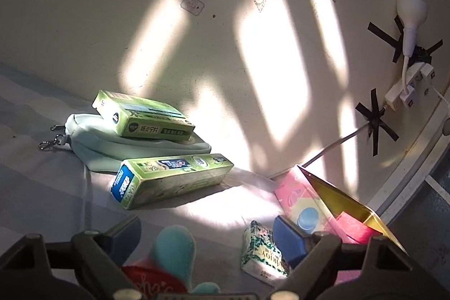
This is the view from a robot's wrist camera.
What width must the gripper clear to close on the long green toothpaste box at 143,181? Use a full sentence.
A gripper closing on the long green toothpaste box at 143,181 needs an opening of about 1.8in.

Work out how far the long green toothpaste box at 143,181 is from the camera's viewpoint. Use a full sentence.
The depth of the long green toothpaste box at 143,181 is 9.3in.

